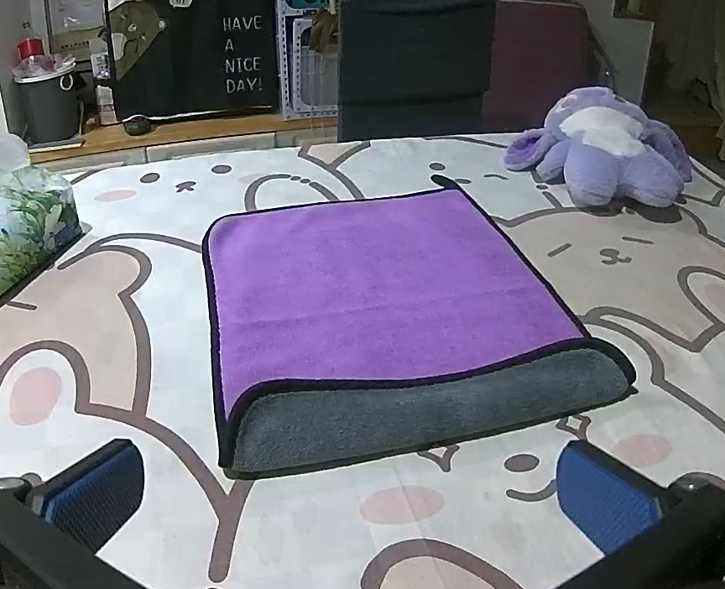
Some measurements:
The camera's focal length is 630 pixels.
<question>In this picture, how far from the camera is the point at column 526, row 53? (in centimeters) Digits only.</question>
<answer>204.9</answer>
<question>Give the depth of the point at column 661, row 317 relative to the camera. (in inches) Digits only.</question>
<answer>20.5</answer>
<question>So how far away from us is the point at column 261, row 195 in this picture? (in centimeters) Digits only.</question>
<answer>68.4</answer>
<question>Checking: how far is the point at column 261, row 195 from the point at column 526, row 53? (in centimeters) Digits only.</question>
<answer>170.2</answer>
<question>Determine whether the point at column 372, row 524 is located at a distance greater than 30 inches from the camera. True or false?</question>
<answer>False.</answer>
